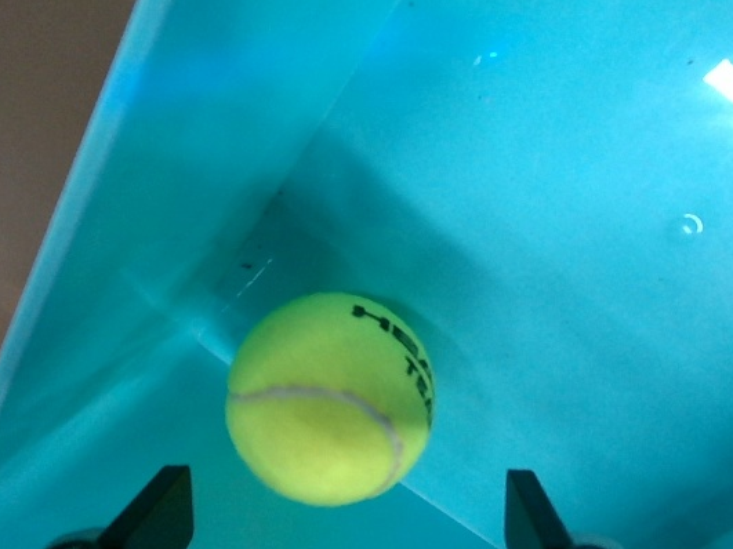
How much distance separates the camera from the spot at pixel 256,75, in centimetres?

11.2 cm

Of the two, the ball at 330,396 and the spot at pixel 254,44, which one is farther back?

the ball at 330,396

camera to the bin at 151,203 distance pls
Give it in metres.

0.110 m

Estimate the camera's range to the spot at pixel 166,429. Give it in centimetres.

19.7 cm

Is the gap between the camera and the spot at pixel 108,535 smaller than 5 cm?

no

